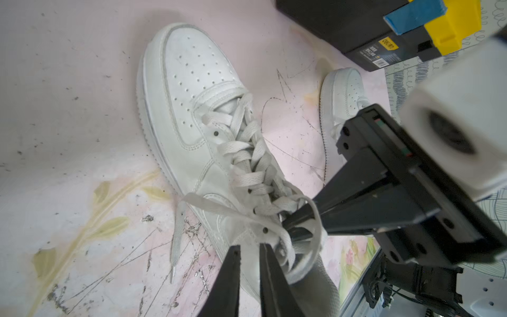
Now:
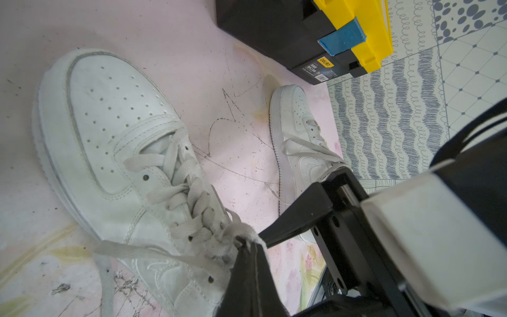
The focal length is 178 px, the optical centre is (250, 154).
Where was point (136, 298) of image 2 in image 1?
[197, 243]
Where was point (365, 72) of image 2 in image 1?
[438, 54]
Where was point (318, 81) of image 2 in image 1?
[376, 67]
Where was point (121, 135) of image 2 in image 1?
[199, 95]
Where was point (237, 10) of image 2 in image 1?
out of view
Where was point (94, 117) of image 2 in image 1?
[181, 79]
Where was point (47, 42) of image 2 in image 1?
[147, 22]
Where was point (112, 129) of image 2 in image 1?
[193, 90]
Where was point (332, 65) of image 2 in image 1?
[396, 47]
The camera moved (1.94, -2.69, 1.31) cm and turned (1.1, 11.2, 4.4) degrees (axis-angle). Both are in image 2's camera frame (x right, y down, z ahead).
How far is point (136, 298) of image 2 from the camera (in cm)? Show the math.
In image 1: (197, 243)
Lens distortion: small, but non-square pixels can throw off triangulation
Depth by eye: about 17.1 cm
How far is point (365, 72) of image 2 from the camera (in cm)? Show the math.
In image 1: (438, 54)
Lens distortion: small, but non-square pixels can throw off triangulation
Depth by eye: about 40.6 cm
